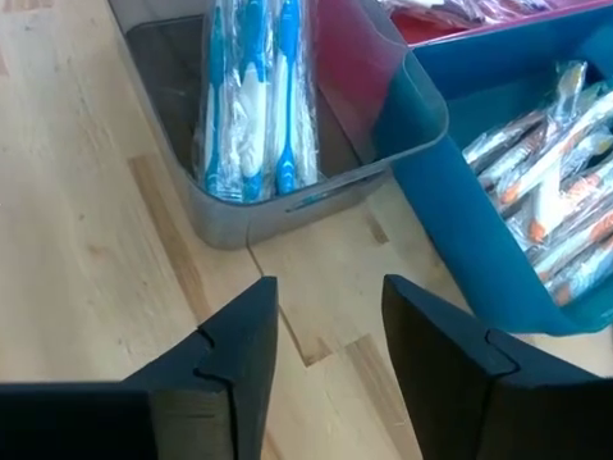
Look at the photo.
Question: How far forward until the jaws are level with the grey bin near <380, 103>? Give it in cm. Roughly is fine.
Answer: The approach depth from the fingertips to the grey bin near <380, 103> is about 18 centimeters.

Question: Do the fingers need to come up or go down in the wrist cam's view to aim at the toothbrush near <255, 26>?
Answer: Seen from the hand camera, aiming at the toothbrush near <255, 26> calls for a shift up.

Question: Give the horizontal offset in the image from the fingertips to the toothbrush near <255, 26>. Give it in cm. Roughly is fine.
Answer: Lining my fingers up with the toothbrush near <255, 26> takes a sideways move of 4 centimeters to the left.

Question: What's the move from fingertips to the blue tray near <490, 69>, per gripper axis? Give it in cm. Roughly is fine.
Answer: The displacement from the fingertips to the blue tray near <490, 69> in the end-effector frame is 14 centimeters to the right, 6 centimeters up and 25 centimeters forward.

Question: Left or right of the claw is the grey bin near <380, 103>?
Answer: The lateral correction needed for the grey bin near <380, 103> is to the right.

Question: how far is the grey bin near <380, 103> off the gripper line vertically in the hand cam
Give it in cm. Roughly is fine.
Answer: Seen from the wrist camera, the grey bin near <380, 103> sits off the gripper axis vertically, at 4 centimeters up.

Question: tcp to the toothbrush near <255, 26> along the approach axis, how far
Give it in cm. Roughly is fine.
Answer: The approach depth from the fingertips to the toothbrush near <255, 26> is about 15 centimeters.

